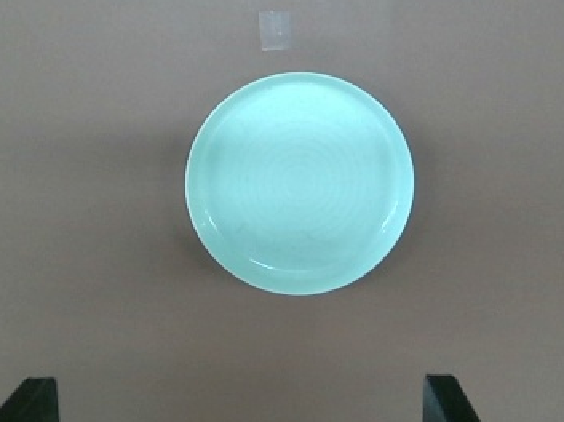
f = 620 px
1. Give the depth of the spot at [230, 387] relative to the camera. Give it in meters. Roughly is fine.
About 0.56m.
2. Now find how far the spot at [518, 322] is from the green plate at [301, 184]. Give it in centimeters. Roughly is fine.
About 23cm.
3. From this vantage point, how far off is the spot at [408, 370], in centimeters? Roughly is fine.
About 56cm.
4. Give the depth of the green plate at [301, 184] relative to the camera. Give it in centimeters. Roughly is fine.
About 52cm.
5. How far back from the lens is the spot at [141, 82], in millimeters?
About 492mm.
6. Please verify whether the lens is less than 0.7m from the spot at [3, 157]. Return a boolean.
True
